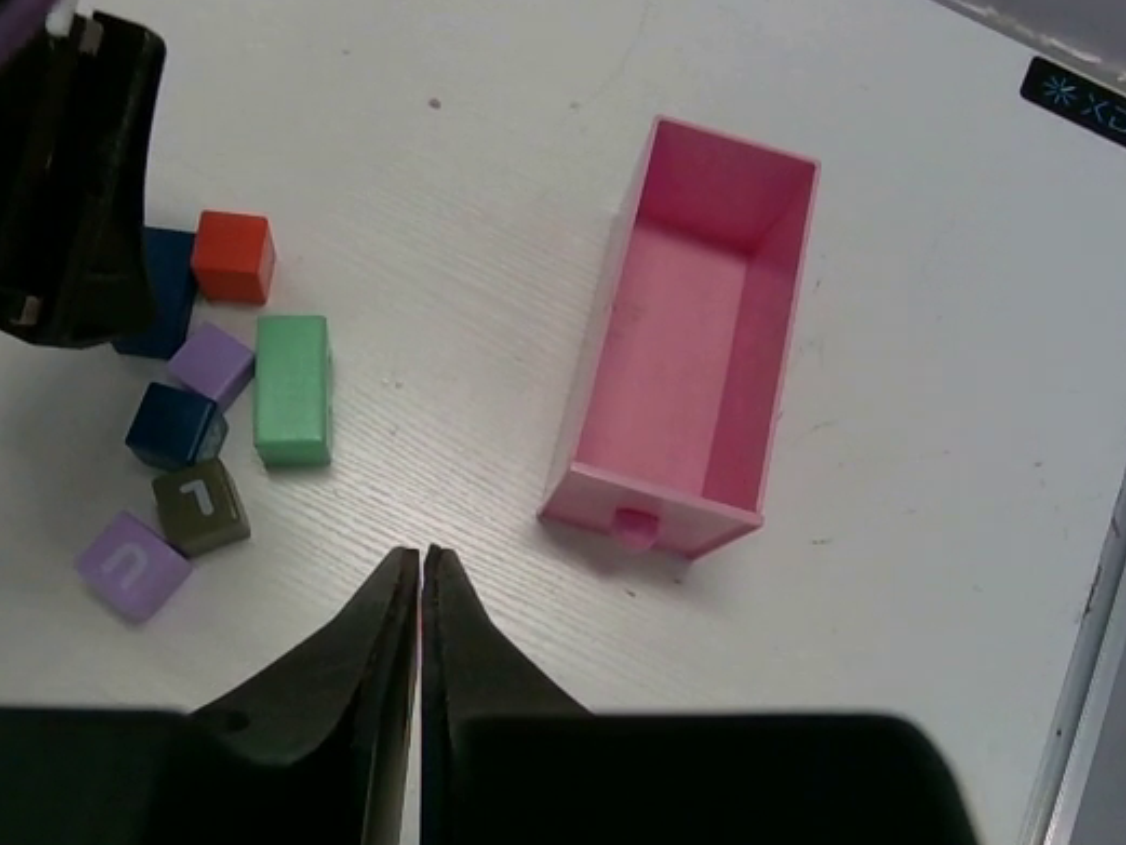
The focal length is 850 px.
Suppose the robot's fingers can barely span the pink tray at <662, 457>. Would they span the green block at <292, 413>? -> yes
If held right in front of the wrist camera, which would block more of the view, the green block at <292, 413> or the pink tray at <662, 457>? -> the pink tray
